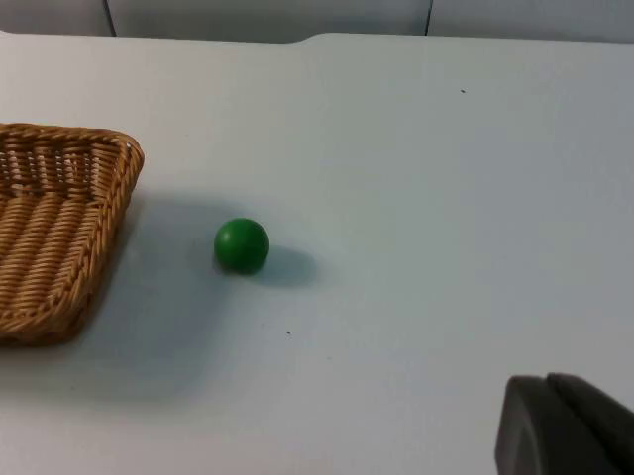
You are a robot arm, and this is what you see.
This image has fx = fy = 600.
the ball near (243, 244) depth from viewpoint ... 466 millimeters
point (420, 395) vs point (99, 97) closest ... point (420, 395)
camera distance point (390, 184) minus point (236, 363) ... 134 millimeters
closer to viewer point (188, 215) vs point (352, 371) ... point (352, 371)
spatial distance point (352, 371) to point (188, 215) ... 211 millimeters
depth of point (410, 112) ... 643 millimeters
